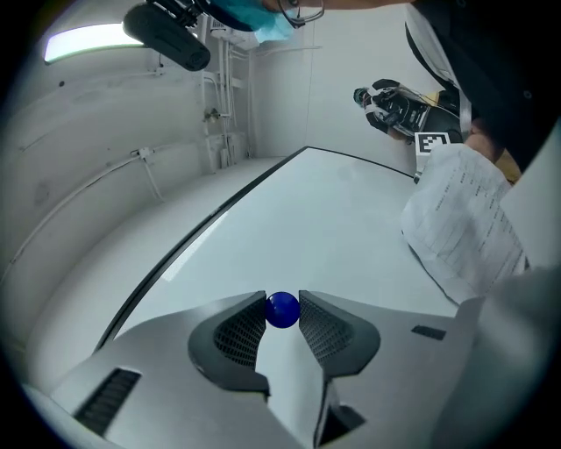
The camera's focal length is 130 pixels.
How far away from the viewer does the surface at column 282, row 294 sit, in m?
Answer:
Roughly 0.105 m
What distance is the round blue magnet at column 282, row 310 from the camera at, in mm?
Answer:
Roughly 99 mm
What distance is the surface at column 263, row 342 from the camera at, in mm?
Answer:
Roughly 102 mm
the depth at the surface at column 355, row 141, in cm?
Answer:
Roughly 157.2 cm
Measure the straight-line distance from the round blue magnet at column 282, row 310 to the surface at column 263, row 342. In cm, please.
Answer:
Roughly 4.6 cm
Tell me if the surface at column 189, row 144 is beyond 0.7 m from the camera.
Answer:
Yes
